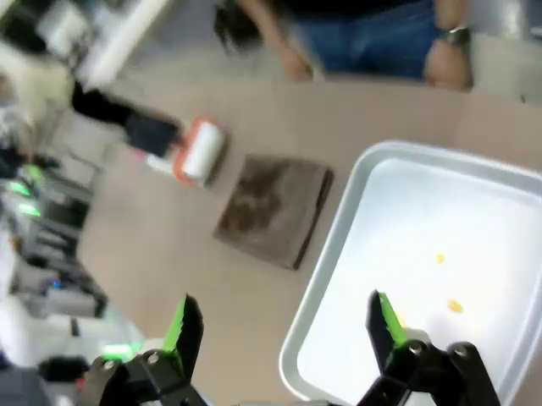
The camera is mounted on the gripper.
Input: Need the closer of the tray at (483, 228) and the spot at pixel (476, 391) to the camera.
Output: the spot at pixel (476, 391)
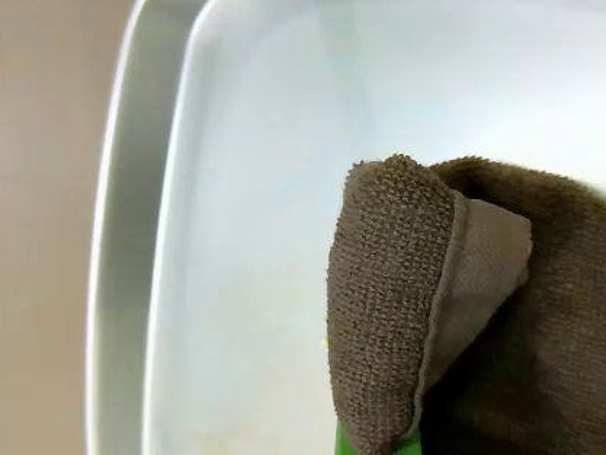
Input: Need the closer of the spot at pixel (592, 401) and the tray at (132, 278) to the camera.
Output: the spot at pixel (592, 401)
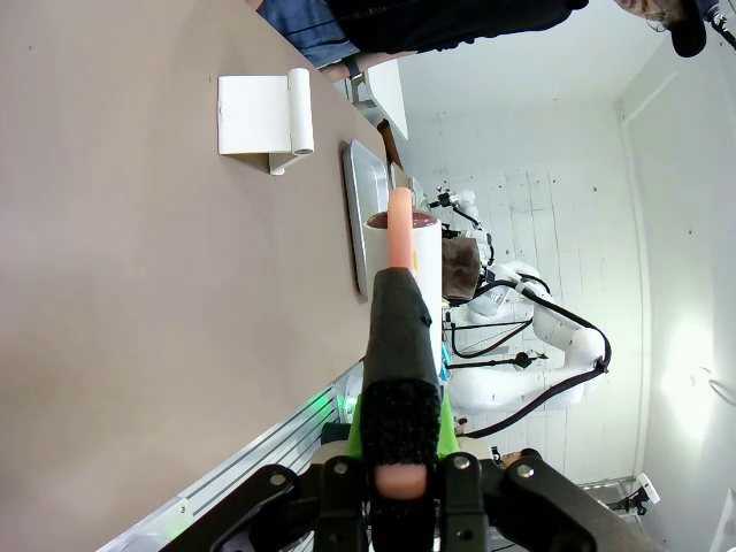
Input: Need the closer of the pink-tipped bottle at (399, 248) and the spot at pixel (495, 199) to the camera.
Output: the pink-tipped bottle at (399, 248)
